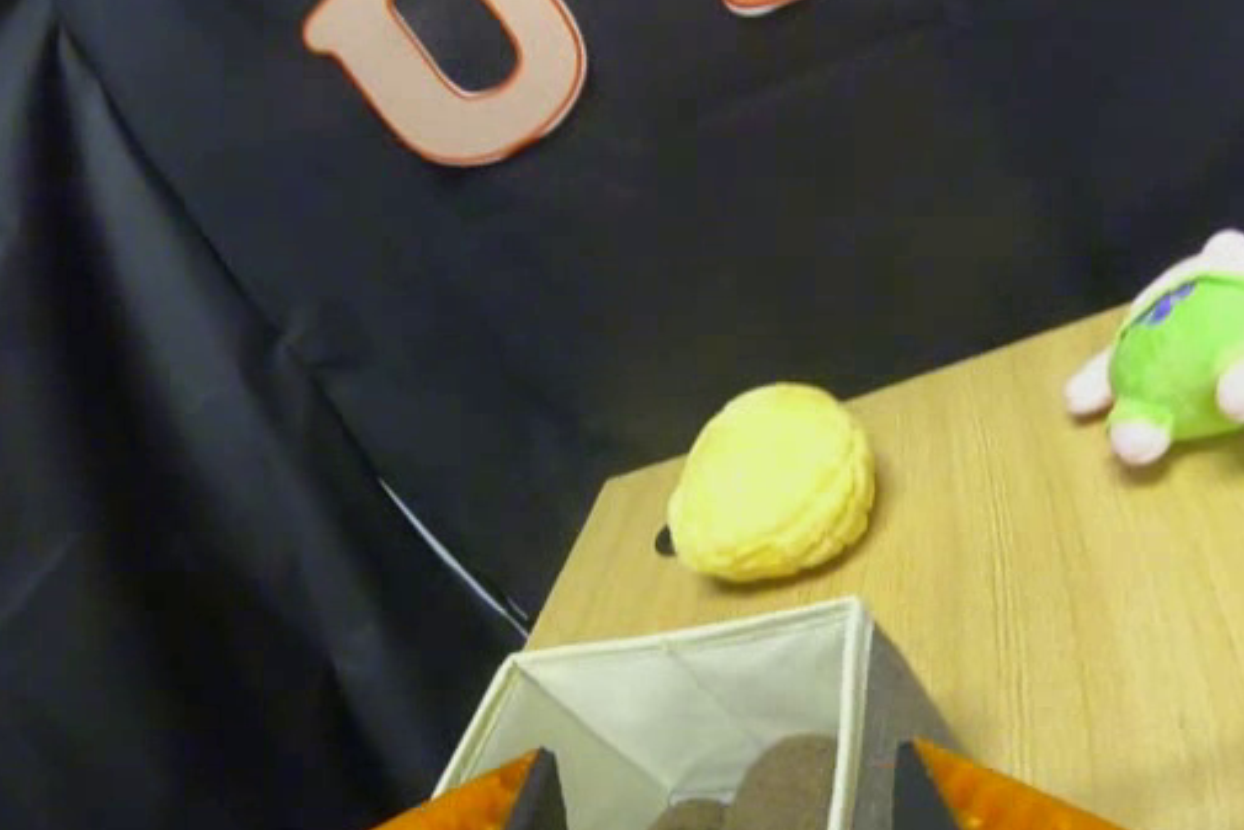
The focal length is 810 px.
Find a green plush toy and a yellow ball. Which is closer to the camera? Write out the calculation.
Green plush toy: at (1210, 358), depth: about 39.4 cm
Yellow ball: at (774, 483), depth: about 52.9 cm
Comparison: 39.4 < 52.9
Closer to the camera: green plush toy
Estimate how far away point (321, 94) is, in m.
0.758
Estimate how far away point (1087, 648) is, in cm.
39.2
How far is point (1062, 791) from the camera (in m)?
0.329
